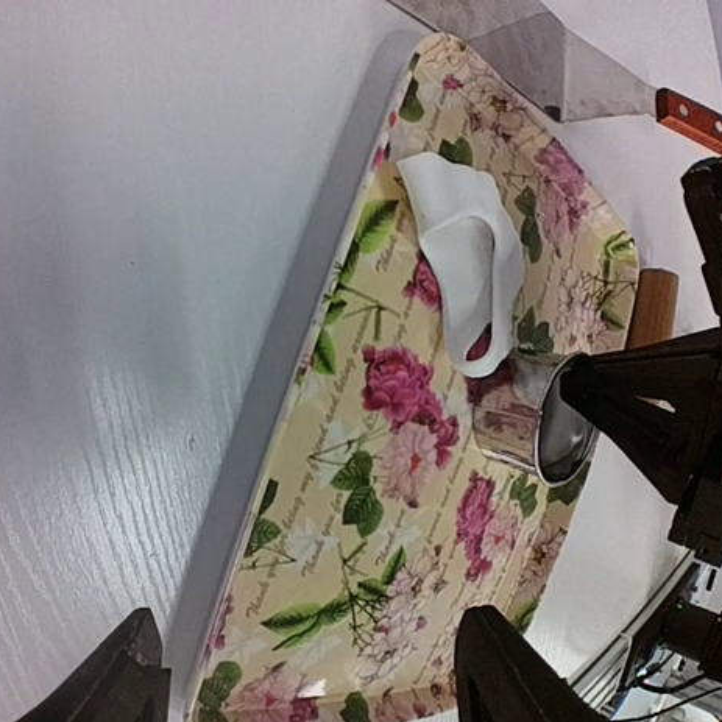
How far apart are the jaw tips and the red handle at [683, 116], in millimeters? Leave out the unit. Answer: 330
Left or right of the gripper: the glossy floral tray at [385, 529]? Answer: right
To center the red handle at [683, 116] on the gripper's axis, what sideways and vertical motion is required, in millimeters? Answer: right by 216, then up by 117
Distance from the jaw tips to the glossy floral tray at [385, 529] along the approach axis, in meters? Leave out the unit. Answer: 0.099
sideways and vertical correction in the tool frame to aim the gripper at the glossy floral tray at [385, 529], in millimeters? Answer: right by 27, then down by 65
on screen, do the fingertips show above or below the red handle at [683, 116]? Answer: below
